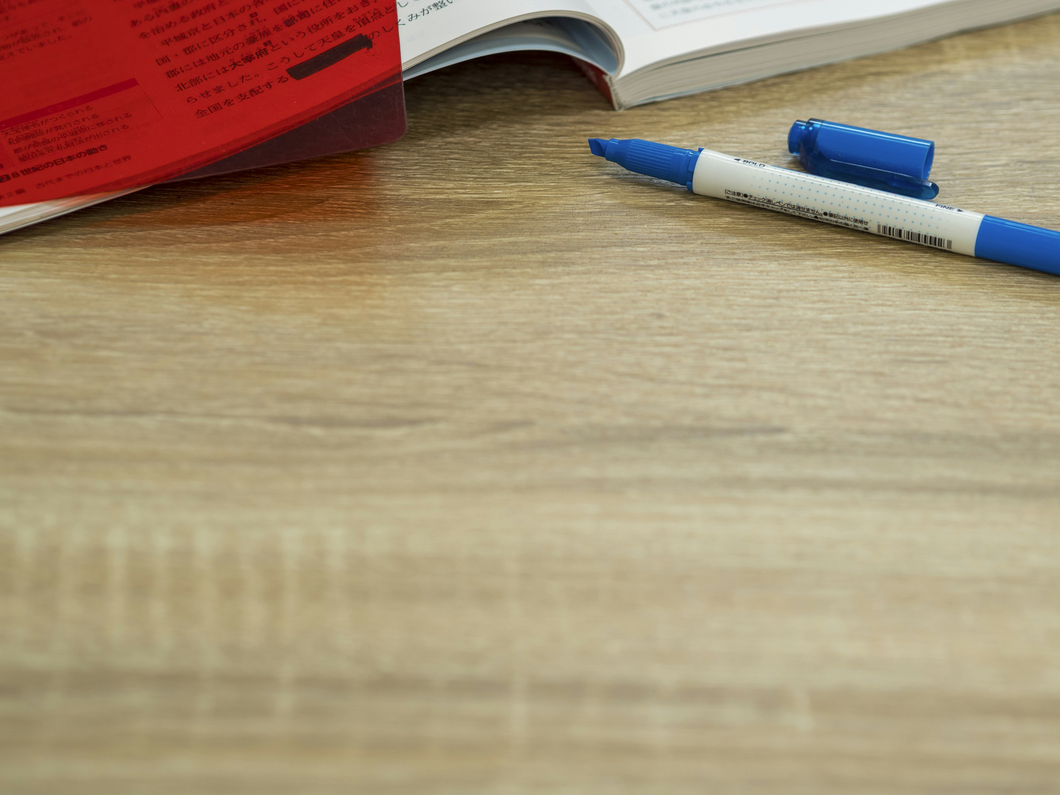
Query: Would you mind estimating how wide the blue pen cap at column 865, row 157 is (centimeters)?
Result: 1.3cm.
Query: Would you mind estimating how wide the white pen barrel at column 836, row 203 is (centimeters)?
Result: 0.9cm.
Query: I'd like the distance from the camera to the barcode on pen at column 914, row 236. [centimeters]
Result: 28.7cm.
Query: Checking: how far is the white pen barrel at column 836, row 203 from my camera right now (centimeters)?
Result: 29.0cm.
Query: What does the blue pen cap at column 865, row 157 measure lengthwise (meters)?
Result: 0.038m.
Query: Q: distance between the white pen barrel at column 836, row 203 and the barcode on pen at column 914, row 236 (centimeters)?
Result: 1.9cm.
